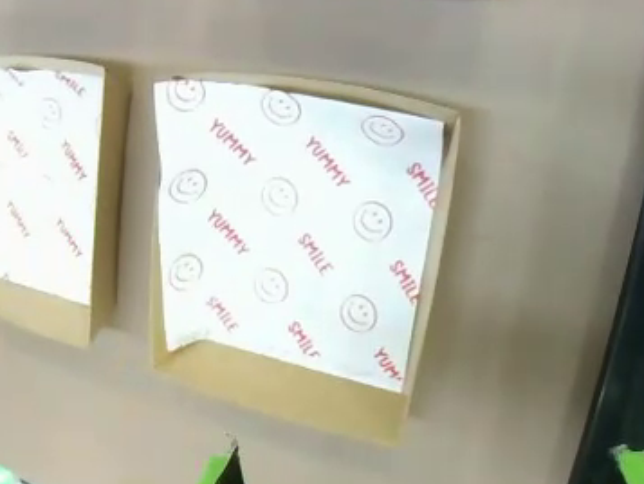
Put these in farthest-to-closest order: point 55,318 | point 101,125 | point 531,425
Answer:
point 55,318, point 101,125, point 531,425

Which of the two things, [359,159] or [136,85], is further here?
[136,85]

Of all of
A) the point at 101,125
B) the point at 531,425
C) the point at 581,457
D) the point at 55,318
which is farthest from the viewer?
the point at 55,318

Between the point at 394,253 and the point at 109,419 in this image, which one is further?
the point at 109,419

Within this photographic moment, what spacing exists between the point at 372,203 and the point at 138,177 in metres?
0.13

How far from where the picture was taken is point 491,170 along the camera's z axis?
267 mm

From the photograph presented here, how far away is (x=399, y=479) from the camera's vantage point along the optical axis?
0.31 metres

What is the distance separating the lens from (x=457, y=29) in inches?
10.30

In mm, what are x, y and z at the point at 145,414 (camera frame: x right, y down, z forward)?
(-104, 97, 362)

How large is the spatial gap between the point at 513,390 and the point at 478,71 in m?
0.14

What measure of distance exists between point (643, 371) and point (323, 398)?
0.15 metres

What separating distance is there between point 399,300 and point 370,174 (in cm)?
5.8

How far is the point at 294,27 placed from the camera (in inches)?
11.36

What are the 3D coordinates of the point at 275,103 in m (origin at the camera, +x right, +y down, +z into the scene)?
(-0.021, -0.060, 0.281)

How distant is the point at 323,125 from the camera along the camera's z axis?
280 mm

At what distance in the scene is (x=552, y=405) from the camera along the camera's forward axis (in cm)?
27.3

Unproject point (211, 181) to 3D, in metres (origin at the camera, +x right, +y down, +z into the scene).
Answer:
(-0.051, -0.028, 0.301)

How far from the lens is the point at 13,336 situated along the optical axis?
39.5 centimetres

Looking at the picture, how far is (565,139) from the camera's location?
0.828ft

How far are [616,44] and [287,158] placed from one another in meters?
0.15

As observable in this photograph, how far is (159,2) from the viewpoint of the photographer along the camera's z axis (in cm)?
31.2

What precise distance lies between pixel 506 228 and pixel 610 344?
6.7 centimetres

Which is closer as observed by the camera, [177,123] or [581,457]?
[581,457]
